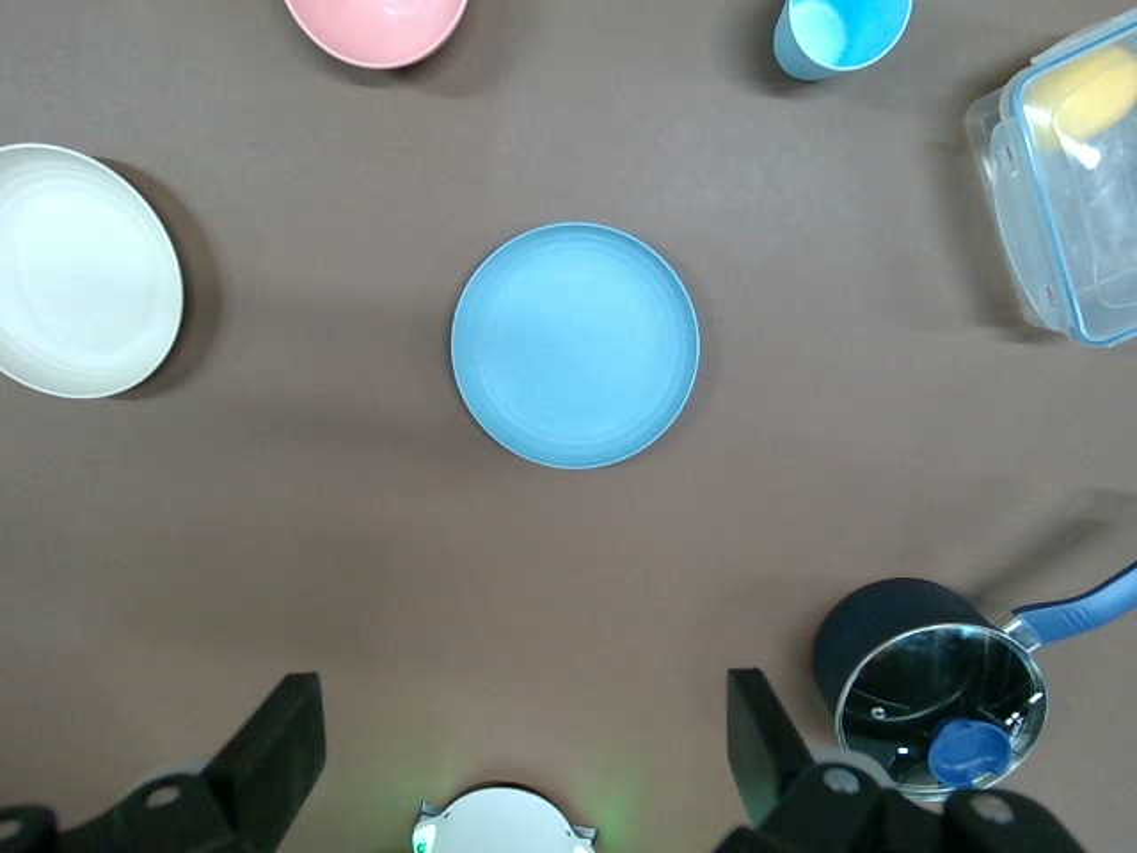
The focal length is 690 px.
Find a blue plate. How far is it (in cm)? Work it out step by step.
Position in the image: (574, 342)
Endpoints: (452, 346), (699, 346)
Size in pixels = 699 - 452 = 247 px
Actual size ~ 20.2 cm
Distance from the camera = focal length * actual size / size in pixels = 690 * 20.2 / 247 = 56.4 cm
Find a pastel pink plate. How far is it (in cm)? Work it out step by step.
Position in the image: (373, 34)
Endpoints: (308, 34), (450, 34)
Size in pixels = 450 - 308 = 142 px
Actual size ~ 10.1 cm
Distance from the camera = focal length * actual size / size in pixels = 690 * 10.1 / 142 = 49.1 cm
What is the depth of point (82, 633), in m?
0.664
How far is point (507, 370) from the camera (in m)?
0.578
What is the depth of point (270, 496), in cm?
61.9
